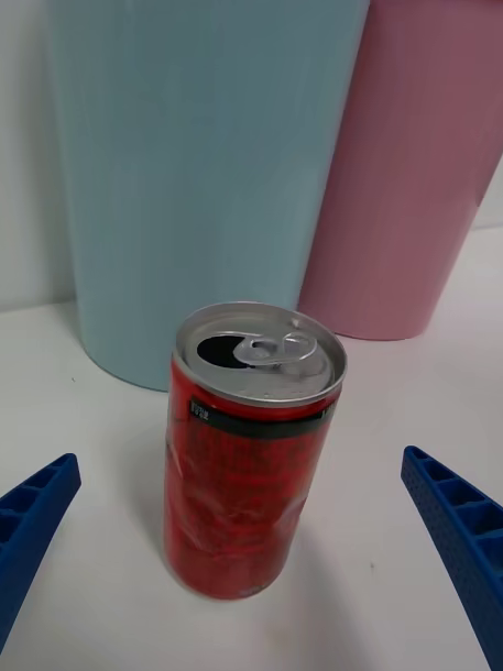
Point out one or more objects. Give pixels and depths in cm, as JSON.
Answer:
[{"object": "pink bin", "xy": [424, 164], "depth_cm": 27.6}, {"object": "light blue bin", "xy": [204, 152], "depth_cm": 19.0}, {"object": "small red aluminum can", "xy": [253, 460], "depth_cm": 11.9}]

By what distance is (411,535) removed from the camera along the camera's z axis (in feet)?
0.634

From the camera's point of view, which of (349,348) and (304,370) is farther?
(349,348)

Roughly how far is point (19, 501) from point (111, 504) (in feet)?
0.253

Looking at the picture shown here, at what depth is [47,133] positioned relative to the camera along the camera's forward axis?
10.87 inches

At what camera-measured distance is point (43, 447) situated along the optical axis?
216 mm

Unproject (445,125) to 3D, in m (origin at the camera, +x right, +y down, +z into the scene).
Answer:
(0.118, -0.127, 0.264)

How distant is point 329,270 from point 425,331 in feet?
0.369

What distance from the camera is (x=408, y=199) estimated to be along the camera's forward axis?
0.947ft

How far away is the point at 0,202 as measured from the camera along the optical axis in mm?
280

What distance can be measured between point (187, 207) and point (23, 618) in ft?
0.579

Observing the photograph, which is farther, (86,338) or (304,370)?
(86,338)

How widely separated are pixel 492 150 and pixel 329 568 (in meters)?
0.274

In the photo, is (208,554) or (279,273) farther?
(279,273)

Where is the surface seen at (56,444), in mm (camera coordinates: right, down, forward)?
(-100, 56, 218)

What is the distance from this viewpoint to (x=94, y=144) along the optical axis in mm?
200

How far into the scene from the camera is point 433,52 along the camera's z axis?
0.805 ft

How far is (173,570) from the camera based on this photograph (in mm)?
169
